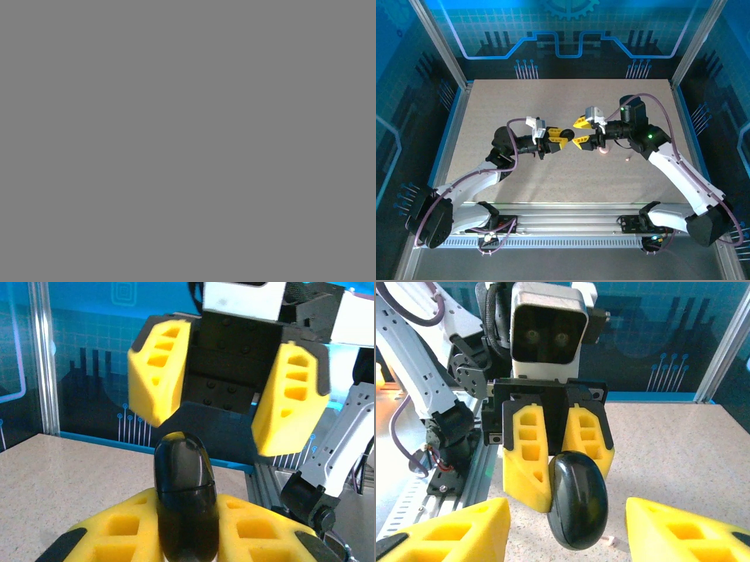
The distance from the fingertips to the case @ x=577, y=500 is 1 cm.
